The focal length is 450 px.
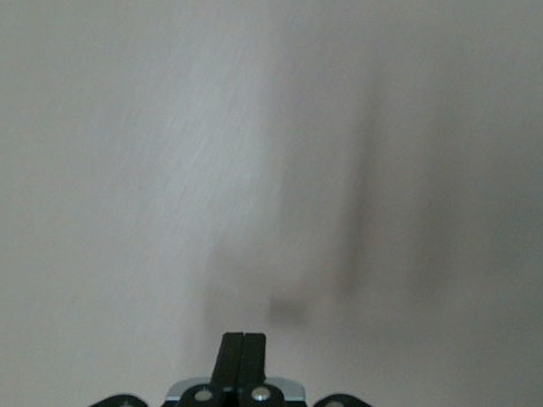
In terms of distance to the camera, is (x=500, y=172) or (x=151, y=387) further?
(x=151, y=387)

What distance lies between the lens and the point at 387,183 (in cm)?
18.1

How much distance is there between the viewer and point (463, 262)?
182 millimetres

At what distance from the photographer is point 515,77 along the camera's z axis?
0.562ft

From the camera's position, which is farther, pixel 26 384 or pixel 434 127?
pixel 26 384

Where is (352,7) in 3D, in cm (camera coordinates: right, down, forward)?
(3.2, -7.7, 17.4)

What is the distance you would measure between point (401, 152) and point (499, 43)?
2.18 inches

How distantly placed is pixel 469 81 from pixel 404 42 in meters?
0.03

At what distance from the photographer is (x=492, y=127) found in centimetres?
17.4

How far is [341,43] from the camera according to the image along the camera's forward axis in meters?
0.18

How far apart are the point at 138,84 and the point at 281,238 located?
0.287ft

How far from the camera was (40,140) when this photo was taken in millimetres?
192

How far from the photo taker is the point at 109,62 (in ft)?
0.61

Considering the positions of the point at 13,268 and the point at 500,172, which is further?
the point at 13,268

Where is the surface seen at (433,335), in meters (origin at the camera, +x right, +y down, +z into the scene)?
(0.067, 0.054, 0.187)

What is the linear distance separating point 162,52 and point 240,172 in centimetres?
5.9

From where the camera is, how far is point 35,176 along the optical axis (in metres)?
0.20

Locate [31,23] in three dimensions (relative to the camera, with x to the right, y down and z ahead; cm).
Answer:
(-10.1, -7.6, 18.6)

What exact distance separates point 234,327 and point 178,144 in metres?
0.08

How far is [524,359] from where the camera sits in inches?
7.27

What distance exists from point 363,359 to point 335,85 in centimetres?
11.4
